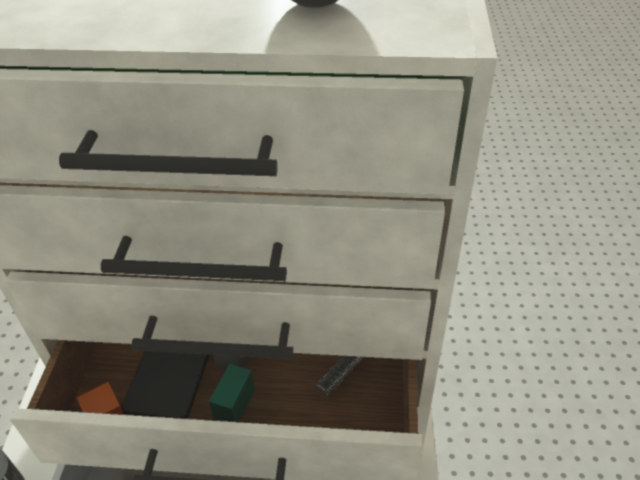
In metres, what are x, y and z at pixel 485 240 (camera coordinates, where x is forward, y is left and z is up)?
(2.092, -0.541, -0.002)

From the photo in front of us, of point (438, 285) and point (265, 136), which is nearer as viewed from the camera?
point (265, 136)

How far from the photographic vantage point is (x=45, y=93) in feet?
1.392

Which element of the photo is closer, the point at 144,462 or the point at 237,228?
the point at 237,228

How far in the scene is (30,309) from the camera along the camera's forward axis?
1.958 feet

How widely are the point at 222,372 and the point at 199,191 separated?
0.218 metres

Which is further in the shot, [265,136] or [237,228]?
[237,228]

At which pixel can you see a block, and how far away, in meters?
[232, 394], 0.652 meters

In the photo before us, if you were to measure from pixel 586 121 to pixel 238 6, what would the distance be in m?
2.397

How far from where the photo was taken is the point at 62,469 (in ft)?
2.219

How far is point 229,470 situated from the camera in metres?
0.625

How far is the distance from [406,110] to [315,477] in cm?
38.2

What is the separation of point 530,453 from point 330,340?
3.880 ft

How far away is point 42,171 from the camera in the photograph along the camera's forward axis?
0.473 meters

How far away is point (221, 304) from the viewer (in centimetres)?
56.8

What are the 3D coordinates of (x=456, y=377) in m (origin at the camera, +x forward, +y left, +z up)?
(1.728, -0.369, -0.371)

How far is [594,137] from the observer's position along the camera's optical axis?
2.474m

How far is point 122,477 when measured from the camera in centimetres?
74.0
